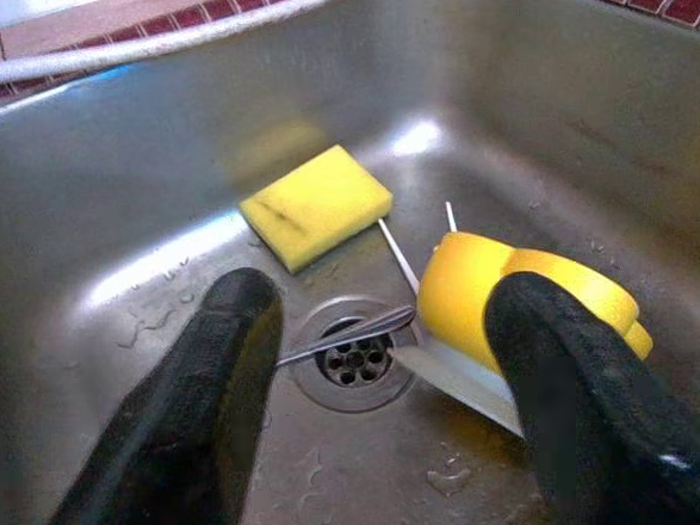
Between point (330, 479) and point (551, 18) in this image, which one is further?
point (551, 18)

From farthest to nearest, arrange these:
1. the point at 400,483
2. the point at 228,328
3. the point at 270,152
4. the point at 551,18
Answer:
the point at 270,152 → the point at 551,18 → the point at 400,483 → the point at 228,328

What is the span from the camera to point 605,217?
32.1 centimetres

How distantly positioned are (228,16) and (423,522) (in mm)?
302

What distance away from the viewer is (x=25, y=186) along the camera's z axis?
0.264 m

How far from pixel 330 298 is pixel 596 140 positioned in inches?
8.11

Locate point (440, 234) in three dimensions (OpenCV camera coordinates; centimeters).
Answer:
(6.7, -2.1, 35.5)

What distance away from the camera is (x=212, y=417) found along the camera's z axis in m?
0.061

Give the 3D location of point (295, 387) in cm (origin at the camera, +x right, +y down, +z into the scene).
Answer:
(-3.4, 7.7, 29.6)

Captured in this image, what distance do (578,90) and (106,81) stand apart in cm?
28.5

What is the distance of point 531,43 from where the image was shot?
31.8cm

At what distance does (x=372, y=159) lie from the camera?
1.270 ft

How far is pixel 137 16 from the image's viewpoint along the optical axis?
0.282 metres

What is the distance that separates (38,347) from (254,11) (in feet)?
0.776

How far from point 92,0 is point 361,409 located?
1.003 feet

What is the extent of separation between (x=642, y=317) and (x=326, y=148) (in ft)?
0.813

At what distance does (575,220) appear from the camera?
33.4 centimetres

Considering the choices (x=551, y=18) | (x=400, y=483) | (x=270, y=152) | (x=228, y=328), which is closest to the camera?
(x=228, y=328)

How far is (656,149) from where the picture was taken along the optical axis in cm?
28.2

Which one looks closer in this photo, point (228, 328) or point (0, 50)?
point (228, 328)

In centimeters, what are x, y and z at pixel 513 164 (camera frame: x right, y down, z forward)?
(12.6, -7.6, 37.0)

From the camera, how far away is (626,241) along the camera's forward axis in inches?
12.26
